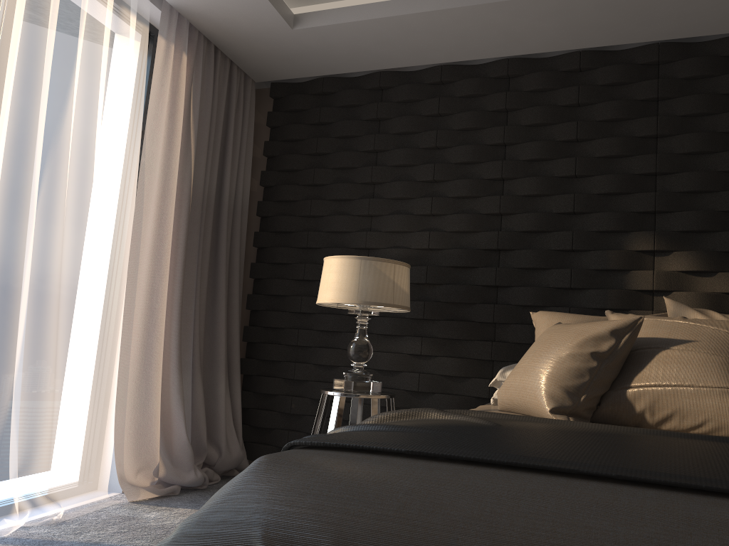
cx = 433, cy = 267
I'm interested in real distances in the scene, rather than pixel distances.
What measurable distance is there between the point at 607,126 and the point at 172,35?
2325 mm

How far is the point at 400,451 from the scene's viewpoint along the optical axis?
1.40 metres

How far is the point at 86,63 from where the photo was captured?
9.09 feet

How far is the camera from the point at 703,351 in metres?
2.06

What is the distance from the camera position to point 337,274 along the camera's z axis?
9.61ft

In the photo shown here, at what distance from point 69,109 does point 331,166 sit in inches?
60.0

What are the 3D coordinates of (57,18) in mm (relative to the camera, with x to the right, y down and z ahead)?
(-1525, -1010, 2541)

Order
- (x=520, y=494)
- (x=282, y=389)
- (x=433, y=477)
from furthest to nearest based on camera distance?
(x=282, y=389)
(x=433, y=477)
(x=520, y=494)

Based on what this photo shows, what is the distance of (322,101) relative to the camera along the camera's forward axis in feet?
13.1

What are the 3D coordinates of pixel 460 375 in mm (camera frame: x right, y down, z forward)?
(143, 584, 3353)

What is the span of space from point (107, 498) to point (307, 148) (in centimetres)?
222

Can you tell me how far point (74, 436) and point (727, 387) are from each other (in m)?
2.66

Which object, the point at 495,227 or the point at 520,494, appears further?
the point at 495,227

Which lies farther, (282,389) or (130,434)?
(282,389)

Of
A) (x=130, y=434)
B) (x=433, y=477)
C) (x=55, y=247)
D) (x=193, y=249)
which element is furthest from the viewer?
(x=193, y=249)

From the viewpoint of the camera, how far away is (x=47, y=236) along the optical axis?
2.58 metres

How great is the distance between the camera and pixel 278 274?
390cm

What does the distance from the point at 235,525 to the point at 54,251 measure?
189cm

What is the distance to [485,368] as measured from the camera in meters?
3.35

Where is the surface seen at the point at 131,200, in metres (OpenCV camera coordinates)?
(-1.49, -0.33, 3.09)

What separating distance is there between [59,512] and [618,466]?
8.17 ft

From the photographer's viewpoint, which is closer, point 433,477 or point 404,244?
point 433,477

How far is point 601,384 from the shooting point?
209 cm
